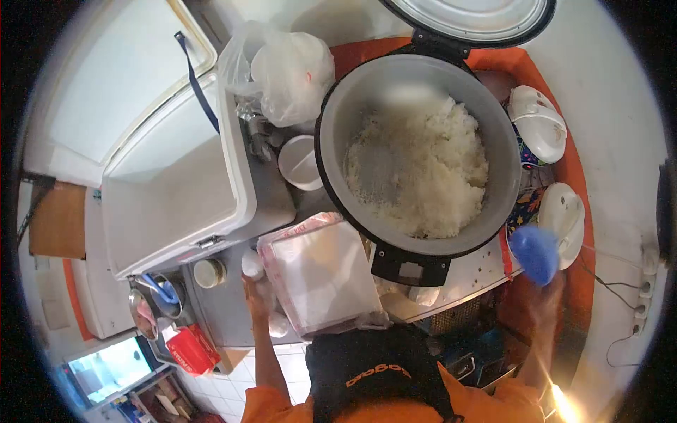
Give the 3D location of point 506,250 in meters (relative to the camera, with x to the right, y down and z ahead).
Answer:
(0.551, 0.130, 0.581)

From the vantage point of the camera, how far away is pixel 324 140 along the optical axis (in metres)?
0.308

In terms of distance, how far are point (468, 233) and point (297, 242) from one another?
1.462 ft

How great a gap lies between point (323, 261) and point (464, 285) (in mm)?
457

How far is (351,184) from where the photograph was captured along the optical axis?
20.68 inches

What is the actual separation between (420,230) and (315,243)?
0.312m

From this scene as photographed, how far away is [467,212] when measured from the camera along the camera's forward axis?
34.3 centimetres

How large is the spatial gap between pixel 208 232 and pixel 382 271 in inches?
10.60

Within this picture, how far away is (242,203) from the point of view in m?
0.277

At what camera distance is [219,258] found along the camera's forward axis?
24.59 inches

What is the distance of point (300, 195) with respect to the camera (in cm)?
57.0

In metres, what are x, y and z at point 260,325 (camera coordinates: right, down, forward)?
(-0.237, 0.317, 0.512)

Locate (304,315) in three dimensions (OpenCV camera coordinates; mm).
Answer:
(-122, 308, 591)

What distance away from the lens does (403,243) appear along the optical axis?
29.3cm

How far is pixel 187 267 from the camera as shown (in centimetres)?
65.1

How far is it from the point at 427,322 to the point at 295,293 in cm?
66.2

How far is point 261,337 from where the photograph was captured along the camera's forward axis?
0.486 m
